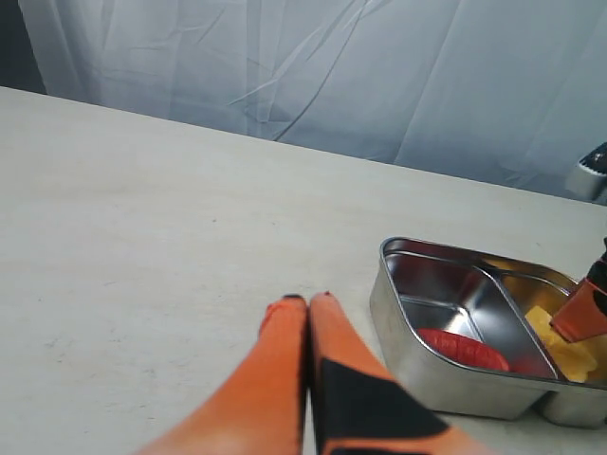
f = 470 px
1. How far would I have to move to get from the point at <358, 222> to the box at <417, 360> in a straight line? Answer in millimetres.
Approximately 263mm.
2. Who's closer to the camera, the box at <417, 360> or the point at <496, 266>?
The box at <417, 360>.
3. Say the depth of the point at <46, 245>. Answer in millimetres.
Approximately 395mm.
